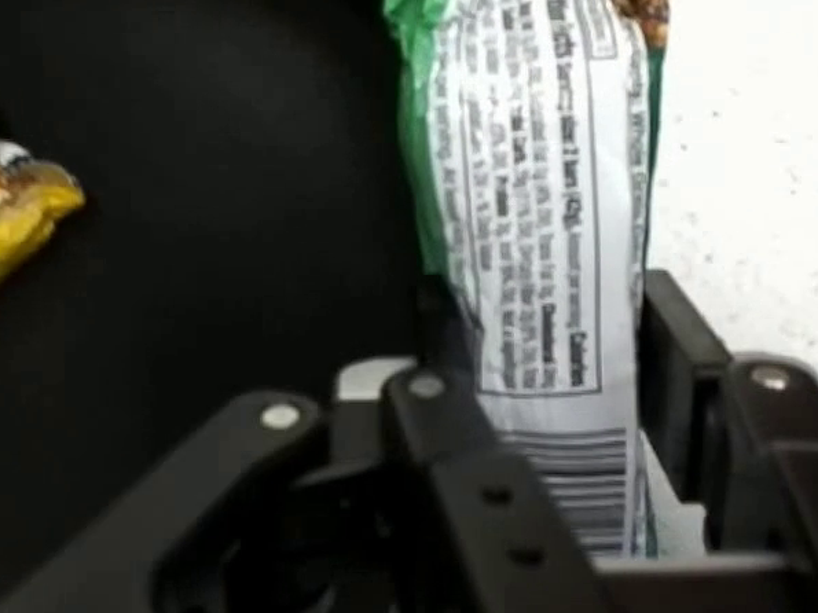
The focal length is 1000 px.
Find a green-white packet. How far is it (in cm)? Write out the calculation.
Position in the image: (531, 81)
Edge pixels: (419, 230), (646, 230)
Apparent size = 646 − 419 = 227 px
Actual size ≈ 3.5 cm
Depth = focal length × actual size / apparent size = 1000 × 3.5 / 227 = 15.4 cm
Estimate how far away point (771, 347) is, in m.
0.287
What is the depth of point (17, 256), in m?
0.279
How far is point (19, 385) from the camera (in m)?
0.306
